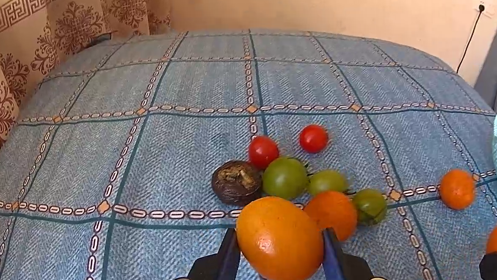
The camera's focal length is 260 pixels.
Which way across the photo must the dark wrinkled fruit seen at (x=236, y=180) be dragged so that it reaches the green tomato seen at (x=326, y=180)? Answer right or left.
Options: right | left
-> right
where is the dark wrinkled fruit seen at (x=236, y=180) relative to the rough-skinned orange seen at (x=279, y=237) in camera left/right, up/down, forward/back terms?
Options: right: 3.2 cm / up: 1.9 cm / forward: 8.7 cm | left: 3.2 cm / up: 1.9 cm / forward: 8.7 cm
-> left: 3.2 cm / up: 1.9 cm / forward: 8.7 cm
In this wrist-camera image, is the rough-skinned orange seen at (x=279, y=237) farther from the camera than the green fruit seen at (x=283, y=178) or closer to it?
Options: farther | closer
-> closer
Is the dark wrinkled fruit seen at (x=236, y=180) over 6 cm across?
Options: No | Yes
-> No
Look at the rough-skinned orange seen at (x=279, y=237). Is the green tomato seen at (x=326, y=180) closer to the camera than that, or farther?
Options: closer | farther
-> farther
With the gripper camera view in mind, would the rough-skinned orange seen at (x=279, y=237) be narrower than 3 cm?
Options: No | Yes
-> No
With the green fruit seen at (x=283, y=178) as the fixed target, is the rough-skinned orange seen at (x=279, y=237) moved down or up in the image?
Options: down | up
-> up
